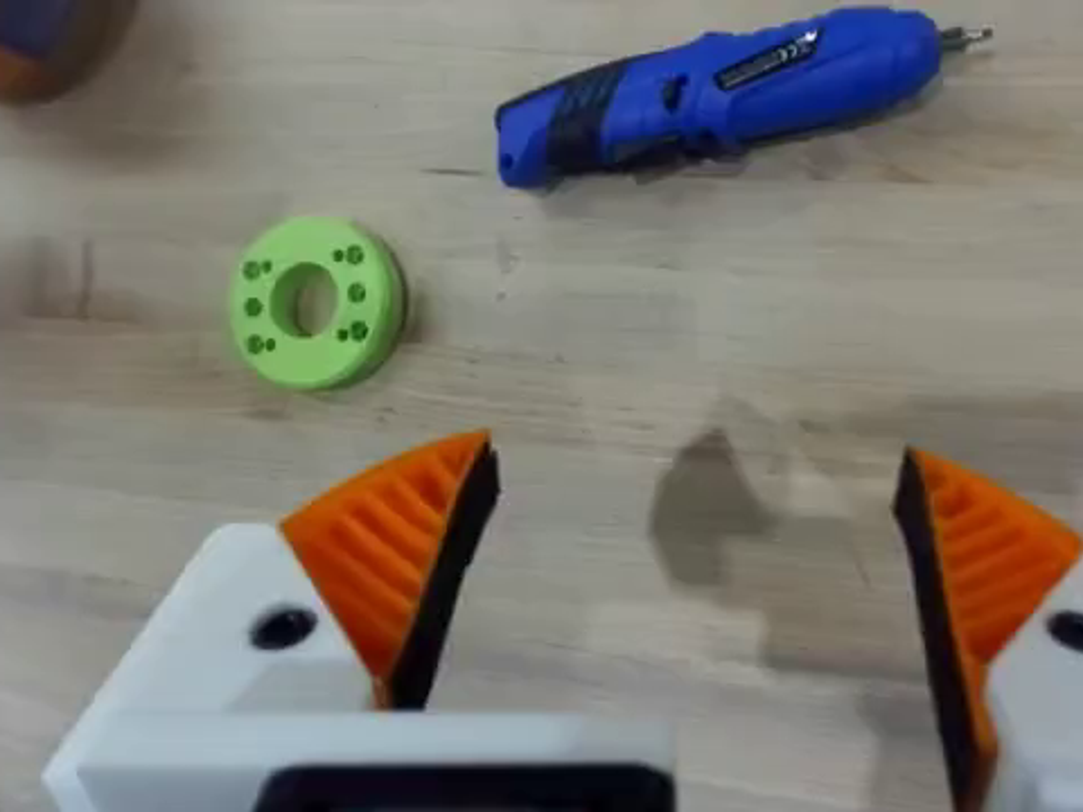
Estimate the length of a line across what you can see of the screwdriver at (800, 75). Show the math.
Actual span ≈ 23.4 cm
Endpoints: (498, 140), (990, 35)
Span in pixels = √((990 - 498)² + (140 - 35)²) = 503 px
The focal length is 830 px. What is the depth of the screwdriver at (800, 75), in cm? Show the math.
Distance = focal length × actual span / span in pixels = 830 × 23.4 / 503 = 38.6 cm
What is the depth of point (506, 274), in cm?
41.7
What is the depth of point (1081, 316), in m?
0.367
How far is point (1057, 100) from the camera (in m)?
0.376
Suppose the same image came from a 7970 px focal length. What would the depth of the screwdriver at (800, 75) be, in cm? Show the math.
Distance = focal length × actual span / span in pixels = 7970 × 23.4 / 503 = 370.8 cm
